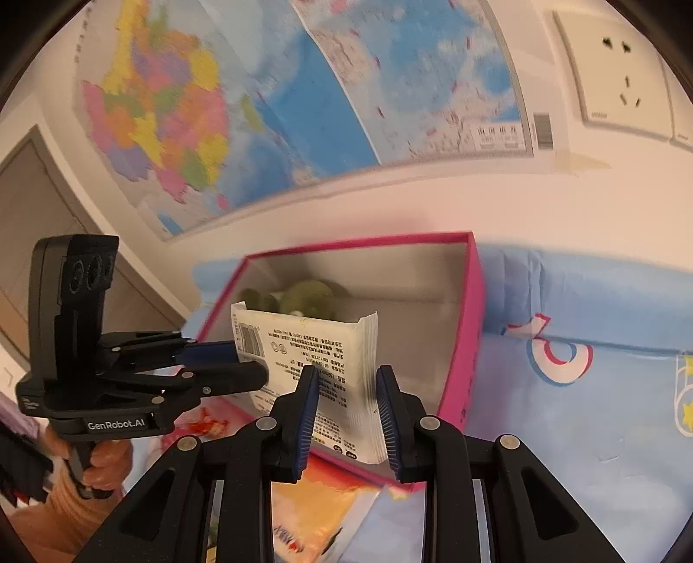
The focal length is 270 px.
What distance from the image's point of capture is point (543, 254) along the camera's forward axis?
0.185m

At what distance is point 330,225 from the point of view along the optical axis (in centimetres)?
31.0

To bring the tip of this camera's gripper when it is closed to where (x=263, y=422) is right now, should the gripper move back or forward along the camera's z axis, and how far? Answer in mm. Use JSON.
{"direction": "back", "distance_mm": 52}

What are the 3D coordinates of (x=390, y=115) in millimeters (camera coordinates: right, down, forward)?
(33, -149, 169)

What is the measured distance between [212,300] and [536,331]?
606 millimetres

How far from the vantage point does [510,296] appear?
21.7 cm

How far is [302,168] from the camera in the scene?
0.825ft

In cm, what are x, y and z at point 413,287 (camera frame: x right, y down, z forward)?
(6.5, -1.8, 26.0)

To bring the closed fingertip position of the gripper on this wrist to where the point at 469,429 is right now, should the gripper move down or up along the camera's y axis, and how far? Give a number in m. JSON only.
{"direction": "down", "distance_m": 0.066}

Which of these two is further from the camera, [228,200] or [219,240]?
[219,240]

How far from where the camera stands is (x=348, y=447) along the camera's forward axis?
128 millimetres

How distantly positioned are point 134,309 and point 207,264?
103.4 cm

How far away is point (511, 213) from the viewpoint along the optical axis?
0.187 m

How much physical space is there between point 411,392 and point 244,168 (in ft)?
1.034

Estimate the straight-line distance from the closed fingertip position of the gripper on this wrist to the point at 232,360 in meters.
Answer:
0.099

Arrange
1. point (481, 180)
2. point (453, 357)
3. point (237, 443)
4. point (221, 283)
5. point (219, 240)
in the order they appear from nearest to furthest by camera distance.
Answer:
point (237, 443) → point (453, 357) → point (481, 180) → point (219, 240) → point (221, 283)

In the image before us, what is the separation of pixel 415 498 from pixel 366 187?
0.282m

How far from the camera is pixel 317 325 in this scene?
0.396ft

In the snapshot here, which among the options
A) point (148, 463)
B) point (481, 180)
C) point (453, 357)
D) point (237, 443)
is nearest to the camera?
point (237, 443)

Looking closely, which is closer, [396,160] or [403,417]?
[403,417]

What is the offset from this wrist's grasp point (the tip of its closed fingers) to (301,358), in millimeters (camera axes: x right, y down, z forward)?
(-25, -9, 3)

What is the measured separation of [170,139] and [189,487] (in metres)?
0.442

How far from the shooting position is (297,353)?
0.437ft

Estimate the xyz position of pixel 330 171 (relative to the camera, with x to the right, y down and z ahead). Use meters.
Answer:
(-0.018, -0.133, 0.242)

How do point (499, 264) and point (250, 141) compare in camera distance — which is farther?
point (250, 141)

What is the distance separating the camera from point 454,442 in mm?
67

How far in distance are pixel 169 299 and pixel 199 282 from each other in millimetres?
956
